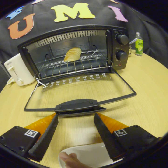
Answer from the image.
- How far is the white pop-up toaster at <19, 70> from the black toaster oven at <118, 50>?
[1] 95 mm
[2] 49 mm
[3] 182 mm
[4] 352 mm
- 4
- Distance of the white pop-up toaster at <19, 70> from camera < 400 mm?
[1] No
[2] Yes
- 2
- What's the z-distance of the point at <105, 71> from the camera?
[1] 39 mm
[2] 126 mm
[3] 70 mm
[4] 226 mm
- 4
- Tell me the distance from the viewpoint to the black toaster oven at <118, 50>.
[1] 192 mm
[2] 136 mm
- 1
- Determine whether the point at <43, 37> is located at a distance greater than 100 mm from the camera.
[1] No
[2] Yes
- 2
- How far is the point at <132, 112> from me, looking through this camera?
[1] 211 mm
[2] 144 mm
- 2
- Is the point at <83, 135> located more distant from the camera compared to the point at <89, 119>?
[1] Yes
[2] No
- 2
- The point at <71, 125> — depth?
[1] 947 mm
[2] 137 mm
[3] 497 mm
[4] 261 mm
- 2
